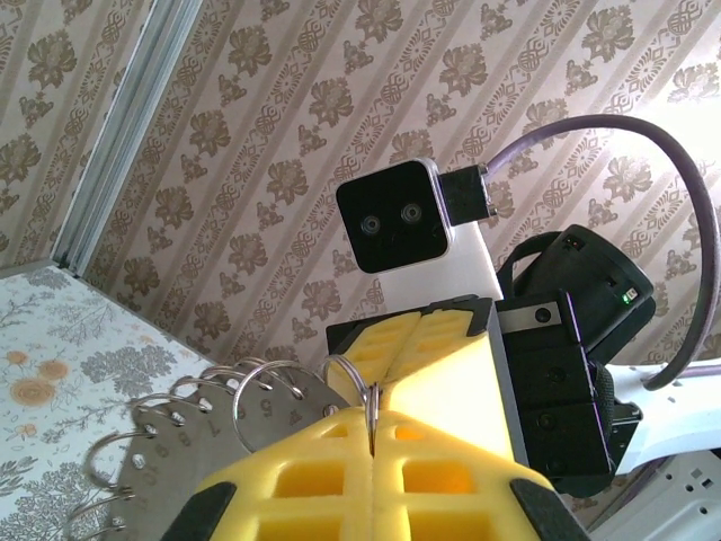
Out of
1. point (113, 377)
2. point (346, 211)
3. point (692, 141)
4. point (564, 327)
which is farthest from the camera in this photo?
point (692, 141)

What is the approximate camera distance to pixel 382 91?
636 mm

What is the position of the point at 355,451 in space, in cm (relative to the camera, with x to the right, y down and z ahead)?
(-0.1, 3.0, 7.2)

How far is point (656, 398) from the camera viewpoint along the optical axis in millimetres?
294

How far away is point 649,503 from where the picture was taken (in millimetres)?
406

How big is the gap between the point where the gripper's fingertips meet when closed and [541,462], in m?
0.10

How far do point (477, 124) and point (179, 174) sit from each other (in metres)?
0.47

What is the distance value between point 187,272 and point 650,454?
0.67m

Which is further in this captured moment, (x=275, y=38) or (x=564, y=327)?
(x=275, y=38)

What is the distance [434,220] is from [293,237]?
538 millimetres

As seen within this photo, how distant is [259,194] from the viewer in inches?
27.13

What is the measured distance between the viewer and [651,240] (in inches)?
25.29

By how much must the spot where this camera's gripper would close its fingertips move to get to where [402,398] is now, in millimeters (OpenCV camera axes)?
(7, -5, 6)

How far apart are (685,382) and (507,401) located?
0.902 ft

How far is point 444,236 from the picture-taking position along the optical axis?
182mm

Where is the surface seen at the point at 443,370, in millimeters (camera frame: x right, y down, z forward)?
(19, 24, 108)

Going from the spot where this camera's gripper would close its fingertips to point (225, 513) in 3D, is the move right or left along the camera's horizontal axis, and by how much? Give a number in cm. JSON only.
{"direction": "left", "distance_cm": 2.0}

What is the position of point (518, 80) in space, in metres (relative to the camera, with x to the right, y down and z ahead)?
(0.217, -0.268, 0.613)

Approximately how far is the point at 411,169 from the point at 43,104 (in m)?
0.58

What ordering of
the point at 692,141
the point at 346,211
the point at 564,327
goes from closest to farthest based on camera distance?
the point at 564,327 → the point at 346,211 → the point at 692,141

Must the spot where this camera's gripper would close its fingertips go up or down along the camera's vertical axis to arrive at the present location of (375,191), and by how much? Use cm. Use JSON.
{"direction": "up", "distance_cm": 6.8}

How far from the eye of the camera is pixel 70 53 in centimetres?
53.2

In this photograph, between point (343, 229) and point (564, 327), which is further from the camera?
point (343, 229)

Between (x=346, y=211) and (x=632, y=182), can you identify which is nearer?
(x=346, y=211)

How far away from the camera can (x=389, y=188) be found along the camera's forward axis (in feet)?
0.60

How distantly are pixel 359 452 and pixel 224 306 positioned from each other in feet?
2.32

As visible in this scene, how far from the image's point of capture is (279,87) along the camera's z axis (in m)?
0.65
